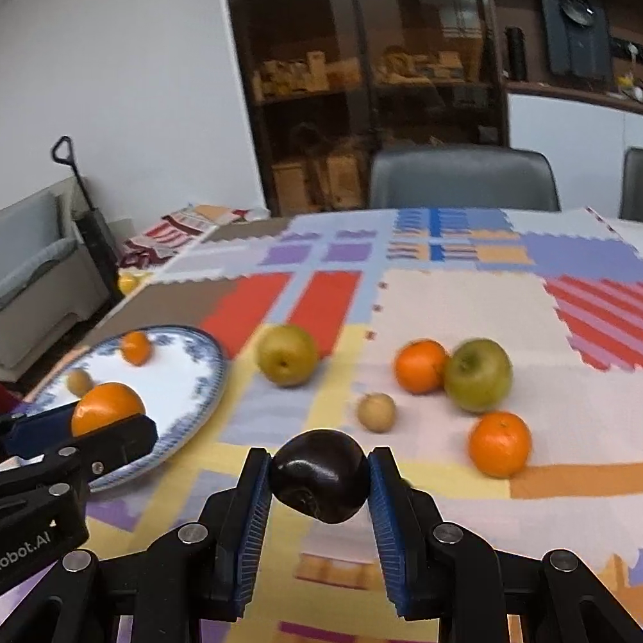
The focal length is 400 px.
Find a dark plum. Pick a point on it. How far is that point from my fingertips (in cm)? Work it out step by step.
Where the fingertips would meet: pixel (322, 462), depth ≈ 12.9 cm
Dark plum: pixel (319, 476), depth ≈ 10.7 cm
Ahead = object depth − fingertip depth = 10.7 − 12.9 = -2.2 cm
Right of the fingertips ≈ -0.1 cm
Down from the fingertips ≈ -0.2 cm
Total distance = √(ahead² + right² + down²) = √((-2.2)² + (-0.1)² + (-0.2)²) = 2.2 cm
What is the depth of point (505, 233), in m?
0.530
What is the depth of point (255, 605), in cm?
17.6
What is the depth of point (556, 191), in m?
0.622
